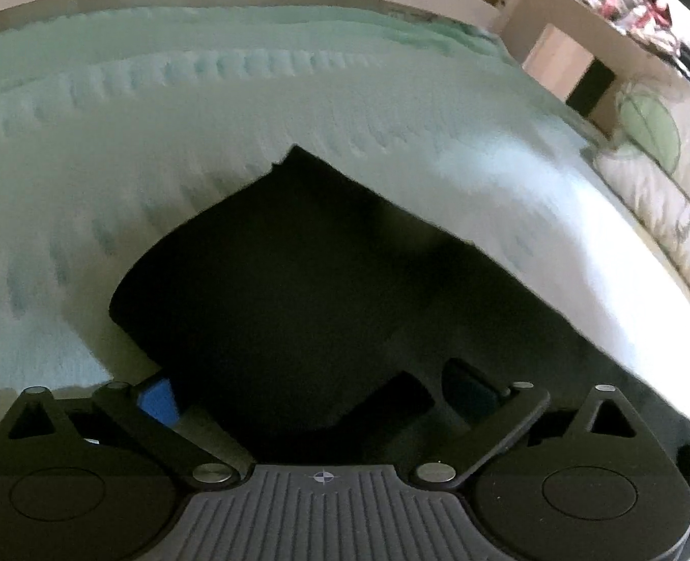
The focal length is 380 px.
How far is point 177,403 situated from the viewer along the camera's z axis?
0.114m

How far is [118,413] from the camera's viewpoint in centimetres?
7.3

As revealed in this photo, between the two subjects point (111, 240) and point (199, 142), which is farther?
point (199, 142)

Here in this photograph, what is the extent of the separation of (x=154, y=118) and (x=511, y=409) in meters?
0.244

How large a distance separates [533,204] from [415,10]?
0.521 metres

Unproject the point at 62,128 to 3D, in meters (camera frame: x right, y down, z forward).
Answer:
(-0.172, -0.093, 0.170)

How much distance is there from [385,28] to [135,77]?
42.2 centimetres

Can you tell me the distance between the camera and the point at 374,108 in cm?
32.2

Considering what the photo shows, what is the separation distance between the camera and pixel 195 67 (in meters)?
0.250

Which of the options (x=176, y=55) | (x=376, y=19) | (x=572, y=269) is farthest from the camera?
(x=376, y=19)

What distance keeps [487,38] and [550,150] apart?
0.501 m

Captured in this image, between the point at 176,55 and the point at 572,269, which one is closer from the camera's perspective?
the point at 176,55

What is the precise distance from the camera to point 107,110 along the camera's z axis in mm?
191

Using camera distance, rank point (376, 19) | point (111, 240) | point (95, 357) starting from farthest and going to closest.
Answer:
point (376, 19) → point (111, 240) → point (95, 357)

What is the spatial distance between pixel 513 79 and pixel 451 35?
0.166 m

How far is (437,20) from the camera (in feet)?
2.149

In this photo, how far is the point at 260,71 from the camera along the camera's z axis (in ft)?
0.927

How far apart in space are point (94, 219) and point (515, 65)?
39.12 inches

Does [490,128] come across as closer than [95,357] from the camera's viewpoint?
No

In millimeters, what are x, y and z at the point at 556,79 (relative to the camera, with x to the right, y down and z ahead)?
(608, -560, 834)

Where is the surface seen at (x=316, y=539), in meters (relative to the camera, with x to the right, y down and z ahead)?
(-0.004, 0.039, 0.046)

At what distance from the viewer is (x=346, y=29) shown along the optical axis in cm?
41.9

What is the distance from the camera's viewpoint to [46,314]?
0.392 feet
